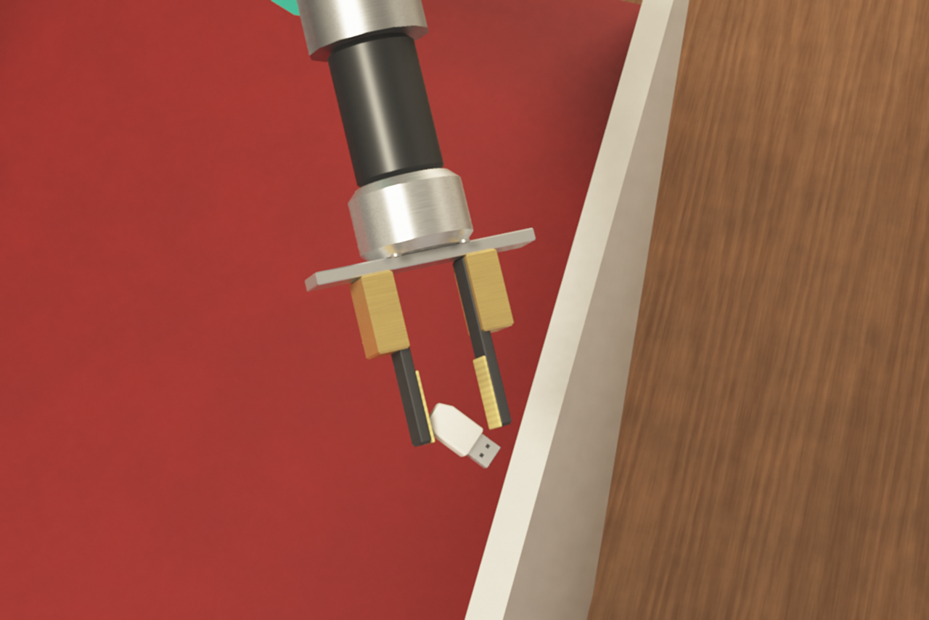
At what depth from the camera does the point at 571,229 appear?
161.8cm

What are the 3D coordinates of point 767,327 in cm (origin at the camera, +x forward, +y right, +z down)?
(270.0, 35.7, 2.0)

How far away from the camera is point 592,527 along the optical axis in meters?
2.108

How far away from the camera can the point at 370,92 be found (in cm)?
107.5

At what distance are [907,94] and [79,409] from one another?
168.3 centimetres

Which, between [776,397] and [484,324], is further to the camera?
[776,397]

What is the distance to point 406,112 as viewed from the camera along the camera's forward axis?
1.076 meters

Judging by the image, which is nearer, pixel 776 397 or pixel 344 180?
pixel 344 180

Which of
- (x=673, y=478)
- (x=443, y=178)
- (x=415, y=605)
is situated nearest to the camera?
(x=443, y=178)

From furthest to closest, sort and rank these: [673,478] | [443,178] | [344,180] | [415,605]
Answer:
[673,478] → [344,180] → [415,605] → [443,178]

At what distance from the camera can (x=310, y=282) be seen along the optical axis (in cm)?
107.5

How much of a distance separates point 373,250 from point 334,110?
2.032 ft

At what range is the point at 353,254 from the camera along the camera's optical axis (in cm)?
159.7

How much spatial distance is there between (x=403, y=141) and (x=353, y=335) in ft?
1.617

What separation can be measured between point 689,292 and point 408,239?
5.545 ft

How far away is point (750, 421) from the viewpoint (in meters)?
2.617

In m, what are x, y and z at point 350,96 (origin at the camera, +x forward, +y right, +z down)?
(1.080, -0.054, -0.101)

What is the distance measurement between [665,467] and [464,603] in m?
1.165

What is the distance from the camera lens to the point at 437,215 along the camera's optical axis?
41.98 inches

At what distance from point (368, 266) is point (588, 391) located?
1.775ft

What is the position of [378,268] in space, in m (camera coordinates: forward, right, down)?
(1.071, -0.040, -0.019)

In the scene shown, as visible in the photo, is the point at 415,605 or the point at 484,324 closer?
the point at 484,324

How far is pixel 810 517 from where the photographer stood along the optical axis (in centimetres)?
254.0
